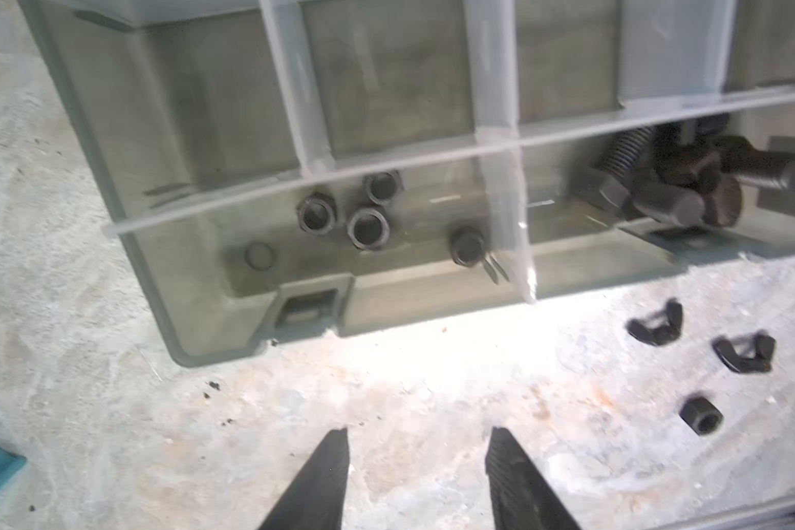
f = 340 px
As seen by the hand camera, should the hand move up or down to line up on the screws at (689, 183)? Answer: Up.
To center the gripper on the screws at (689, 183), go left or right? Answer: Right.
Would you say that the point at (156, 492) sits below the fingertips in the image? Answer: Yes.
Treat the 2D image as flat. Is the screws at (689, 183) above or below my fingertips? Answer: Above.
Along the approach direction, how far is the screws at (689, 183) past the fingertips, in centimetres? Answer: Approx. 9.8 centimetres.
